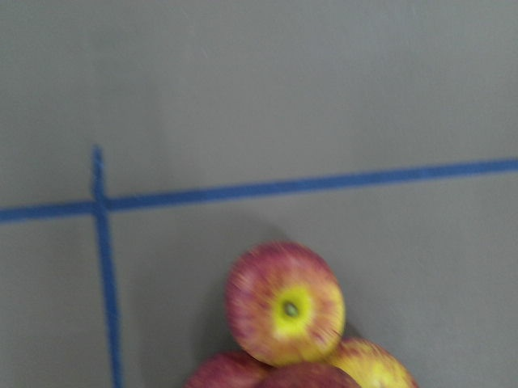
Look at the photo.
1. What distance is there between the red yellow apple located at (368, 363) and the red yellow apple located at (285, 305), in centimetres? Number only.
6.0
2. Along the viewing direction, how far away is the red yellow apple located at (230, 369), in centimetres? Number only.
22.0
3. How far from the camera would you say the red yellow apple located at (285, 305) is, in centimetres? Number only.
20.8
